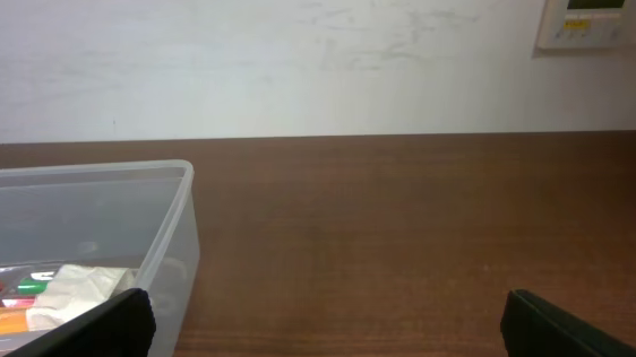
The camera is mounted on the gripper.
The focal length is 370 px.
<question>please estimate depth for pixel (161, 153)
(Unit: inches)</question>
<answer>23.3 in.</answer>
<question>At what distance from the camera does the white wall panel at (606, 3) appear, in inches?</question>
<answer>20.5 in.</answer>
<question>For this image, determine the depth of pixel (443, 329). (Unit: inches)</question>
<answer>11.4 in.</answer>
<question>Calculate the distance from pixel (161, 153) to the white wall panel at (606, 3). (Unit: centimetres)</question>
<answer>71.0 cm.</answer>
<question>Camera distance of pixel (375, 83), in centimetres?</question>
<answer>59.4 cm.</answer>
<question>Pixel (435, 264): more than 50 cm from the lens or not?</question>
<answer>Nope.</answer>
